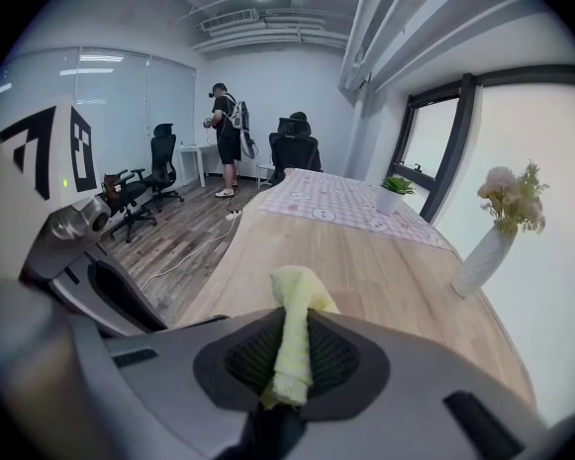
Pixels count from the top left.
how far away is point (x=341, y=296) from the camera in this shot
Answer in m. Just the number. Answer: 0.223
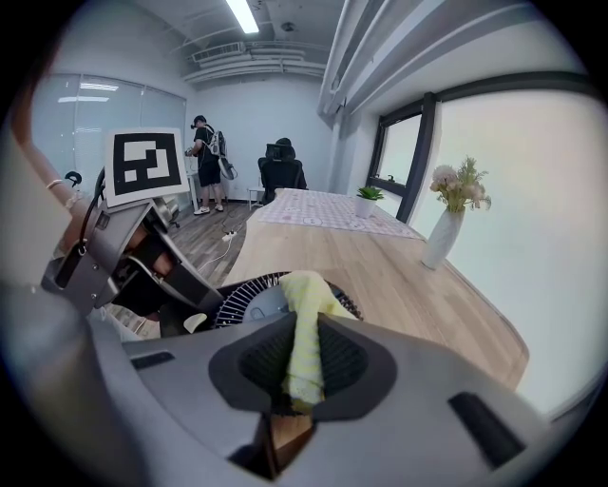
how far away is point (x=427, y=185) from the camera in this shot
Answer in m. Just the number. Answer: 0.940
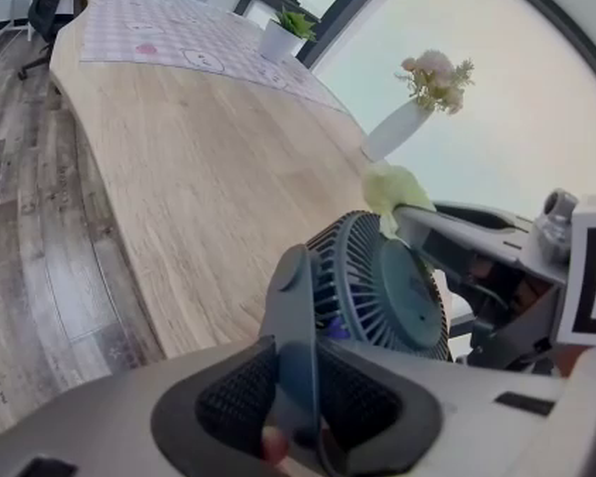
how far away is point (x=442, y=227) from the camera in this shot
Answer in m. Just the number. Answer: 0.128
